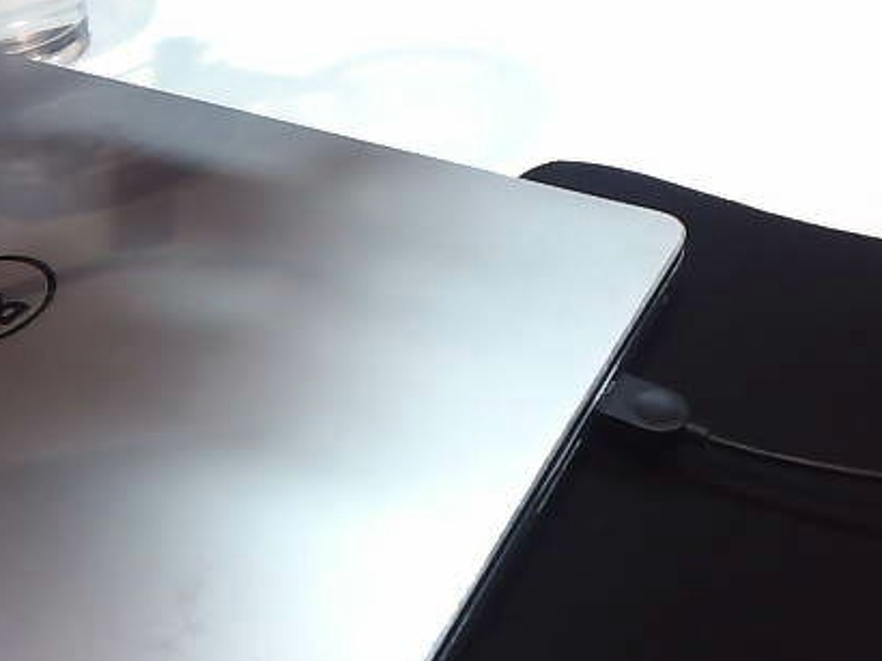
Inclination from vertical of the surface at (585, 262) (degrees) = 90
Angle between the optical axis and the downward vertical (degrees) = 49
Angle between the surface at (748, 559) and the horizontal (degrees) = 0
